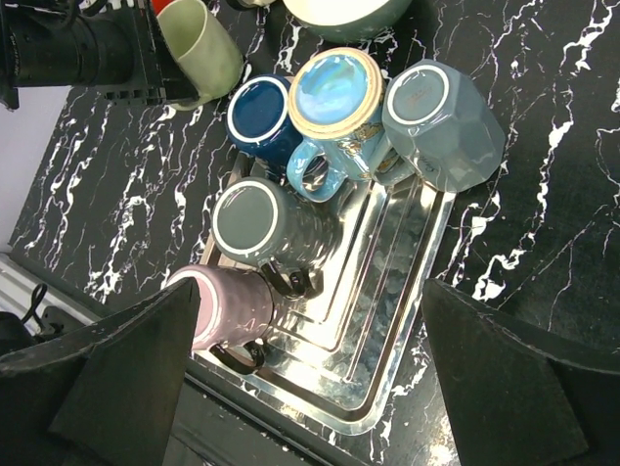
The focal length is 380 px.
### Not the pixel distance, the real one: how far is the spot at pixel (402, 93) from the spot at pixel (415, 277)?
[A] 17.5 cm [B] 35.7 cm [C] 73.0 cm
A

### Can you tell how far the spot at pixel (314, 134) is from the camera?
[A] 31.7 cm [B] 50.1 cm
A

### Given 4 cm, is the spot at pixel (100, 390) nearer the camera than that?
[A] No [B] Yes
A

### The spot at pixel (245, 353) vs the spot at pixel (402, 93): is the first one nearer the camera?
[A] Yes [B] No
B

### How far is the spot at pixel (270, 164) from me, looking through this camera?
[A] 41.5 cm [B] 23.7 cm [C] 72.6 cm
A

### Check: the spot at pixel (415, 277) nearer than 17 cm to camera?
[A] Yes [B] No
B

### Need depth of the spot at pixel (143, 41) from the camera.
[A] 18.1 cm [B] 4.6 cm [C] 35.7 cm [D] 9.1 cm
C

### In the actual world, the spot at pixel (314, 134) is how far from the spot at pixel (143, 41)?
[A] 3.9 cm [B] 11.2 cm [C] 19.1 cm [D] 6.6 cm
C

